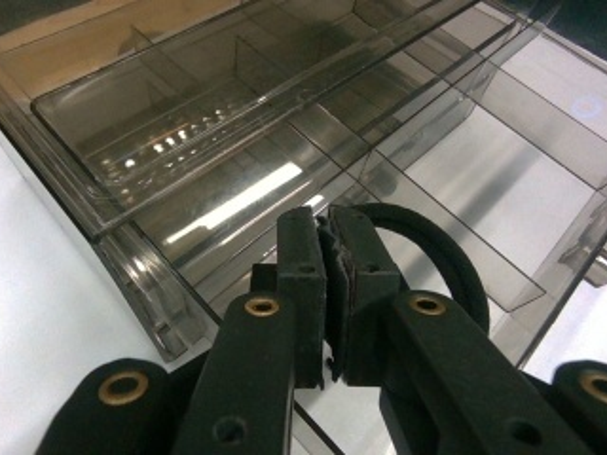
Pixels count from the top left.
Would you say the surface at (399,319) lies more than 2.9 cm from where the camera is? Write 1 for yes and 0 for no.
1
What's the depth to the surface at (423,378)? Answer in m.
Around 0.06 m
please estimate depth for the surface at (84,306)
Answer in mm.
Around 180 mm
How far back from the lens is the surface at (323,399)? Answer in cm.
Around 17 cm
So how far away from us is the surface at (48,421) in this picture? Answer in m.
Around 0.16 m
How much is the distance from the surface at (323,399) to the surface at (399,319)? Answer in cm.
Around 12 cm
